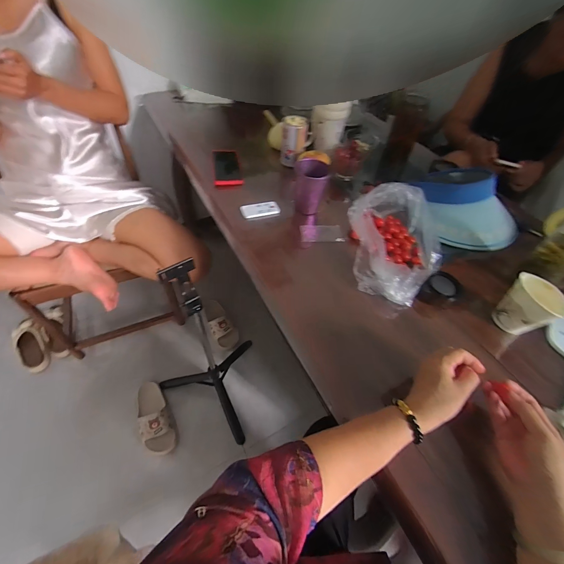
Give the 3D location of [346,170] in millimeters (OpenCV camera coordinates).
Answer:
(173, -302, 779)

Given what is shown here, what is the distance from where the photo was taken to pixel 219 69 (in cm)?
117.8

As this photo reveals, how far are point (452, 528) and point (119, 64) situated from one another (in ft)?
5.080

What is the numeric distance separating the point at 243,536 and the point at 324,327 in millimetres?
339

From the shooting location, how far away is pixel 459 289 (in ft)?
1.819

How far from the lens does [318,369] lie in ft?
1.635

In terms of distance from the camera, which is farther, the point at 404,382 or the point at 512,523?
the point at 404,382

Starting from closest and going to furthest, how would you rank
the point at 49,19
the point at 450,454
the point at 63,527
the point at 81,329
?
the point at 450,454 < the point at 49,19 < the point at 63,527 < the point at 81,329

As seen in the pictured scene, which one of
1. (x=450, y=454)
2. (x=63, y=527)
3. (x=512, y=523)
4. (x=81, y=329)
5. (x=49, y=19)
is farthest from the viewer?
(x=81, y=329)

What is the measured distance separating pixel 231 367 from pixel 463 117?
53.17 inches

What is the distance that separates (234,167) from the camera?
1363mm

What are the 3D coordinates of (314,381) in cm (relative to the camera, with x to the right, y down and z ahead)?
(5.4, 16.9, 48.7)

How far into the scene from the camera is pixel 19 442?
1040 mm

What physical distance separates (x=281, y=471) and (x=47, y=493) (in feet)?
3.901

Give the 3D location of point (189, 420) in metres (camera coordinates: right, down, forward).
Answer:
(-0.337, 0.504, 1.051)

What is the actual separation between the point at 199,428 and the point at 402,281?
0.909 metres

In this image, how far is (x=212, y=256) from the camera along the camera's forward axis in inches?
57.66

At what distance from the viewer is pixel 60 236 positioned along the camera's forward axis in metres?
0.860

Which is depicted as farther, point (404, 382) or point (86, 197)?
point (86, 197)

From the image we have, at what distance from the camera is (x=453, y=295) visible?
549 millimetres

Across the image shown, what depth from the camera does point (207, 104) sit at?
116.9cm

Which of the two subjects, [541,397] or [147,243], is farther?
[147,243]

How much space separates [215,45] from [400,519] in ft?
4.954
